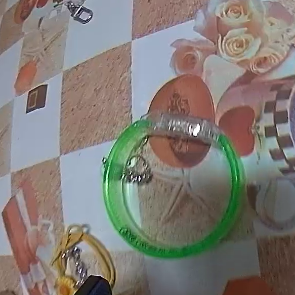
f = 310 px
1. the camera and point x=122, y=53 less than 80 millimetres apart?
no
2. What's the as-the-crow-flies distance from point x=65, y=232 to point x=267, y=130, in millimetres?
Best guess: 146 millimetres.
3. Camera distance of point x=267, y=130, in millimetres?
Approximately 146 millimetres.
4. Depth of point x=136, y=280 from the viewer, in millimetres?
The depth is 171 millimetres.
5. How far into the scene is point x=232, y=109, counting from the camera, in millimetres?
The depth is 158 millimetres.
